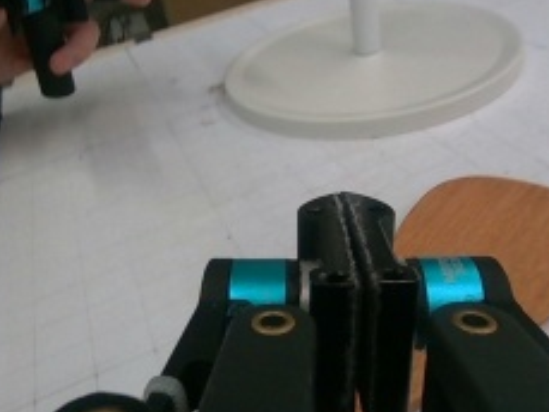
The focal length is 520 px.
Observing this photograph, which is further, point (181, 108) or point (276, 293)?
point (181, 108)

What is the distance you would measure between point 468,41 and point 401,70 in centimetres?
5.6

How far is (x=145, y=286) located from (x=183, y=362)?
0.557ft

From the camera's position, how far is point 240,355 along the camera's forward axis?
0.06 metres

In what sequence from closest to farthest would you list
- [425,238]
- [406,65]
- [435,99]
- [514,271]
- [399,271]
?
[399,271] < [514,271] < [425,238] < [435,99] < [406,65]

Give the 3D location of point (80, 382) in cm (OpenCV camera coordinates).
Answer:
(-7.4, 6.7, 19.7)

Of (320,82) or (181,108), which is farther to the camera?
(181,108)

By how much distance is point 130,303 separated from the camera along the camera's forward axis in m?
0.23

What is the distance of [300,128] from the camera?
31.1cm

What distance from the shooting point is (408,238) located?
213 mm

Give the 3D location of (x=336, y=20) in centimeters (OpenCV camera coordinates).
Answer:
(5.3, -15.8, 44.6)

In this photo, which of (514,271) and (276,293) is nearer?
(276,293)

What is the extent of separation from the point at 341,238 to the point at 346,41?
344mm

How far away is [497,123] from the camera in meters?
0.28

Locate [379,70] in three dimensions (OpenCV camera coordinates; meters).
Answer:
(0.070, -0.089, 0.344)

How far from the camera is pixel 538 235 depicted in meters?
0.20

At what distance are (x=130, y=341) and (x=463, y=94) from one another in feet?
0.72

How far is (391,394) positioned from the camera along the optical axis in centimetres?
7.3

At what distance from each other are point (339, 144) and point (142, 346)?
15.8 centimetres

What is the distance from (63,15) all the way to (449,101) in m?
0.21

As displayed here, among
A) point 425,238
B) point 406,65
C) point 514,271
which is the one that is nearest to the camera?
point 514,271

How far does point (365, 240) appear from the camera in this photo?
3.23 inches

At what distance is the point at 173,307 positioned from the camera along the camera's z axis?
0.720ft
